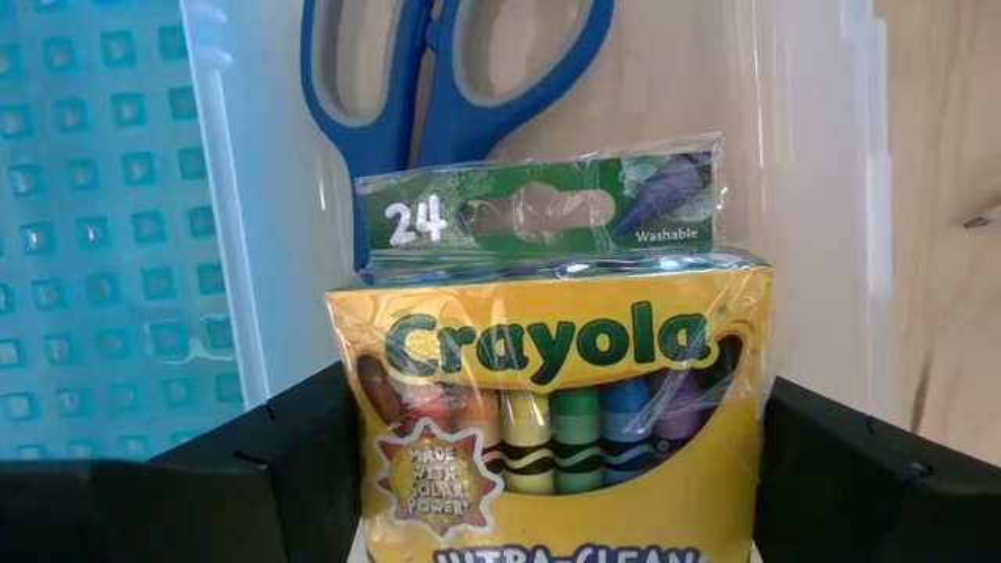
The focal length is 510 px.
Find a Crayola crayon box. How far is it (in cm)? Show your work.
Location: (554, 344)
Endpoints: (344, 358), (764, 358)
Size in the image = 764 − 344 = 420 px
Physical size ≈ 6.6 cm
Distance = focal length × physical size ÷ size in the image = 510 × 6.6 ÷ 420 = 8.0 cm
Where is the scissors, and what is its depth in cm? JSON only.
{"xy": [474, 119], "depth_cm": 12.2}
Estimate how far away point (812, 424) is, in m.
0.071
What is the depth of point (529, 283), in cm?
7.7
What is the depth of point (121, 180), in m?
0.143
